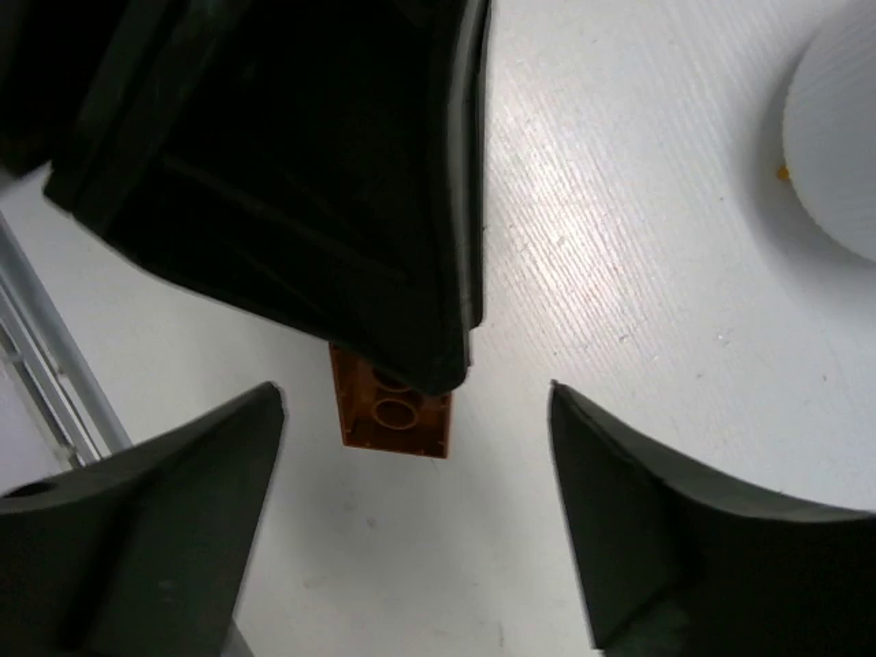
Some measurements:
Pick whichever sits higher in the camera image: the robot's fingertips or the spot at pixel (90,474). the robot's fingertips
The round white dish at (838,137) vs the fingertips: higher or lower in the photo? higher
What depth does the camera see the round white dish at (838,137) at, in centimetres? about 22.4 cm
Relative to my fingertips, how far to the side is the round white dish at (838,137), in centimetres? 17.4 cm right
